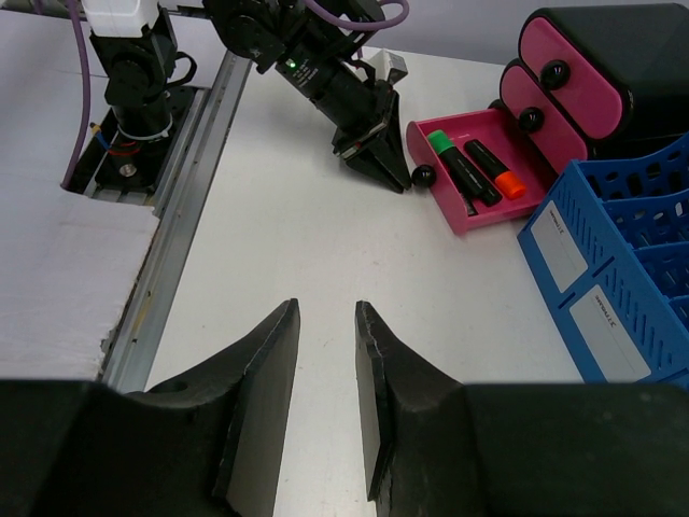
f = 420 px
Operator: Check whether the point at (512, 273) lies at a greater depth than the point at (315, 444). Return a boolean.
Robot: True
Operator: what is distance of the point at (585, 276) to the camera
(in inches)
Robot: 15.8
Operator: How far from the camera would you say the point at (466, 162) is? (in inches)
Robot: 20.5
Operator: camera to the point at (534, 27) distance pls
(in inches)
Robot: 18.8
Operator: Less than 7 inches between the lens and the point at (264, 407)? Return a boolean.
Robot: True
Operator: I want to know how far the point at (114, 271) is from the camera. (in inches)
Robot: 17.0
